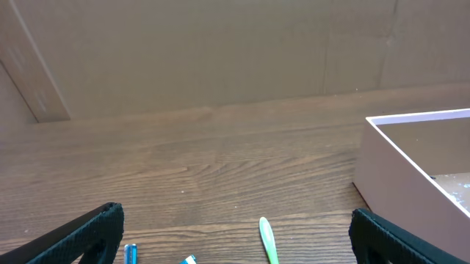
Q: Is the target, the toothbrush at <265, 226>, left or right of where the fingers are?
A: Right.
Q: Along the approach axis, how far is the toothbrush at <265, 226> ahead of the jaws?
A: 13.3 cm.
